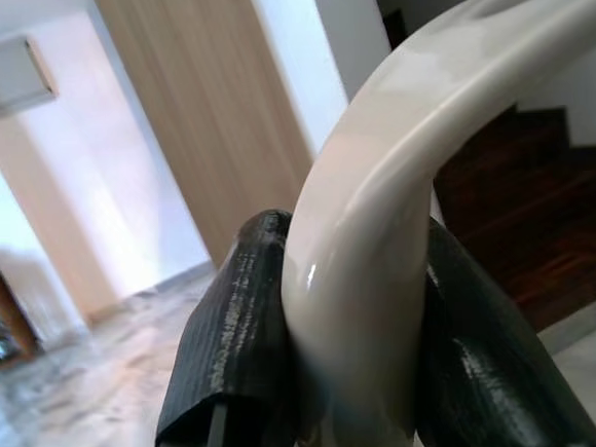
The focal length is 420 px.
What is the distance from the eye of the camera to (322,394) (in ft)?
0.204

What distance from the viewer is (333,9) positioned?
2.900 ft

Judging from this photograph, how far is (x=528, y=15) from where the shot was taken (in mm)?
75

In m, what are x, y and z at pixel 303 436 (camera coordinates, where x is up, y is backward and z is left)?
(-0.033, -0.064, -0.001)

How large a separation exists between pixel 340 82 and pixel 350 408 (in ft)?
3.031

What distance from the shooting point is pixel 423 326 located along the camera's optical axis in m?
0.063

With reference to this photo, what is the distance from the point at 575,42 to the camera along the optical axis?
7.7cm

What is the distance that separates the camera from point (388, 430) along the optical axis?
0.207 ft

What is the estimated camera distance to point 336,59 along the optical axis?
2.943 ft

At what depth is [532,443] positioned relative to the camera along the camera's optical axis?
0.070 meters

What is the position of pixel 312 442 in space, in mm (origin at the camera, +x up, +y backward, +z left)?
(-34, -64, -2)

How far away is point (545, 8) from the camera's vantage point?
0.073 meters

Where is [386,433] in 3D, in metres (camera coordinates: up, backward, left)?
(-0.032, -0.063, -0.013)
